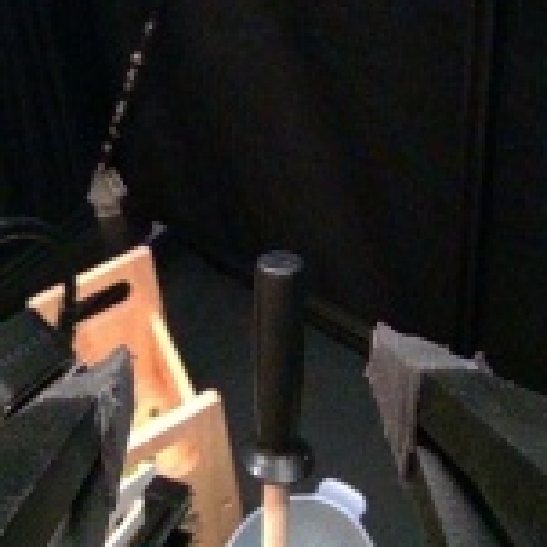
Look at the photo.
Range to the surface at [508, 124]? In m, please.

Roughly 0.48 meters

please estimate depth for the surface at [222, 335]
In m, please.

Roughly 0.73 meters

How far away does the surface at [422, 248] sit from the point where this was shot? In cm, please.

Roughly 58 centimeters

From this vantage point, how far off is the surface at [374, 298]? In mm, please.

Roughly 651 millimeters

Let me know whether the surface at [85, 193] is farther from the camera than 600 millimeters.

Yes

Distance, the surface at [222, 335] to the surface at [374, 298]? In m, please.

Roughly 0.20 meters

